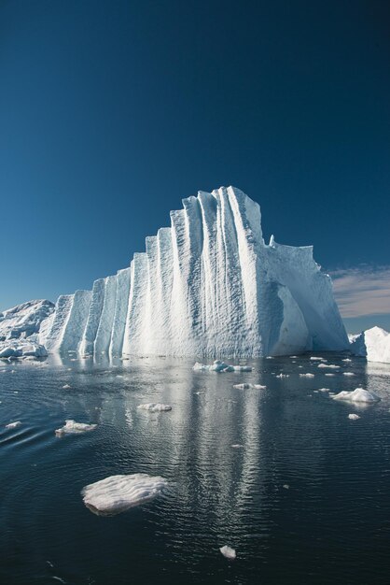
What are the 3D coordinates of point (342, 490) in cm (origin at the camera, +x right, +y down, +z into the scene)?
(212, 283, 507)

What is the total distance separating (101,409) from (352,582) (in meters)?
8.23

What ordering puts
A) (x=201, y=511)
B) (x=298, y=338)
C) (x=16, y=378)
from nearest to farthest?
1. (x=201, y=511)
2. (x=16, y=378)
3. (x=298, y=338)

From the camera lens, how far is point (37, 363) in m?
28.9

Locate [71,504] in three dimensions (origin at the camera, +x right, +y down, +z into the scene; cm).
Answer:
(-163, 278, 466)

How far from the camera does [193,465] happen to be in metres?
5.96

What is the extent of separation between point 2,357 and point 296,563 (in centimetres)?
3782

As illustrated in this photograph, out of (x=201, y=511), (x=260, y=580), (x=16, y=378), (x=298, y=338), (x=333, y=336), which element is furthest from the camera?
(x=333, y=336)

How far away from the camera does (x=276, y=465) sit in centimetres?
591

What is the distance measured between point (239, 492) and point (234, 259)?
89.9 ft

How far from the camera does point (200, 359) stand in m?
27.8

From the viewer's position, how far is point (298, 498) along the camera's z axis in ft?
15.8

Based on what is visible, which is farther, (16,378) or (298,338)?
(298,338)

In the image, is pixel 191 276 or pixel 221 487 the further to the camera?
pixel 191 276

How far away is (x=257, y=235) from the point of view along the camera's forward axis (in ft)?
107

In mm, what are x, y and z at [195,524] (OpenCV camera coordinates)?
(6, 2747, 4195)

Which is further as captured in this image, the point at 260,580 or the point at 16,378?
the point at 16,378

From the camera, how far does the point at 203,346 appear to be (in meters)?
29.3

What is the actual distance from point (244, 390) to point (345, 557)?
32.2ft

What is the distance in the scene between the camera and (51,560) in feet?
11.7

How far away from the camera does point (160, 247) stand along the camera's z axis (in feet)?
124

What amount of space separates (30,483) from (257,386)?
979 cm

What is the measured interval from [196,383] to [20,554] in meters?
11.7
